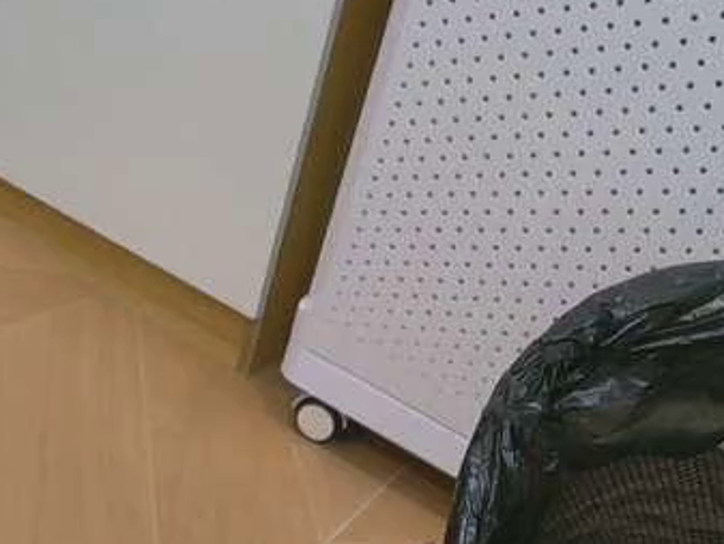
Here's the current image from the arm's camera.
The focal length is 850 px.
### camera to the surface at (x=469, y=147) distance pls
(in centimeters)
67.2cm

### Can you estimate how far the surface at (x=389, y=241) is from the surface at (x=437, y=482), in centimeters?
26.4cm

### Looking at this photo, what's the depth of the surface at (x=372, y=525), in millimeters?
747mm

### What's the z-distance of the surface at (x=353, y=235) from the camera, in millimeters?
744mm

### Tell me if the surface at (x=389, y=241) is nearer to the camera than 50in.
Yes

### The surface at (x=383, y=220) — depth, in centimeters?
72.6cm

